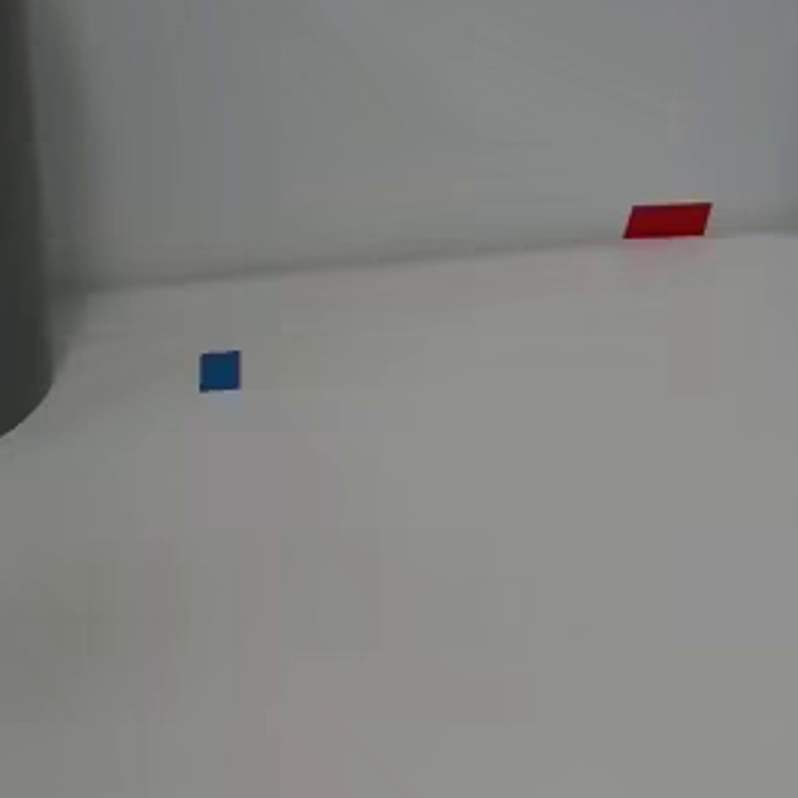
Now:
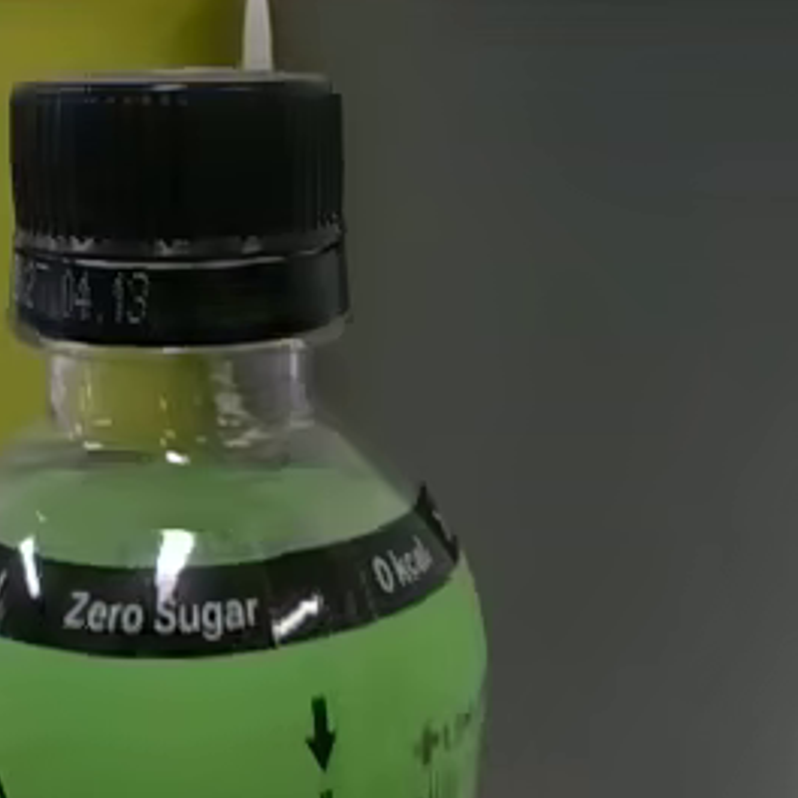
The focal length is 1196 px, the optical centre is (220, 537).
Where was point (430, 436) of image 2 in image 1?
out of view
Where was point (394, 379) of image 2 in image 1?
out of view
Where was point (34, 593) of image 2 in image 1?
out of view
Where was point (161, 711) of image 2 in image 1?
out of view
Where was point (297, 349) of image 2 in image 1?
out of view
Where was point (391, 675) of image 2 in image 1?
out of view
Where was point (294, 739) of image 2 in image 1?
out of view
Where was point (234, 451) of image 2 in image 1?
out of view
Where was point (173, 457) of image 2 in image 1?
out of view
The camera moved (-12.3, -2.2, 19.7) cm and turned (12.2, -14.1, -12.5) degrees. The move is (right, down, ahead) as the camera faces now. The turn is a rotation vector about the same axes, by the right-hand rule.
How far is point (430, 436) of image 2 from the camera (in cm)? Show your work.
In image 1: out of view, so can't triangulate
Depth by eye ≈ 28.6 cm
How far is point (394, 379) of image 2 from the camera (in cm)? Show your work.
In image 1: out of view, so can't triangulate
Depth by eye ≈ 28.7 cm
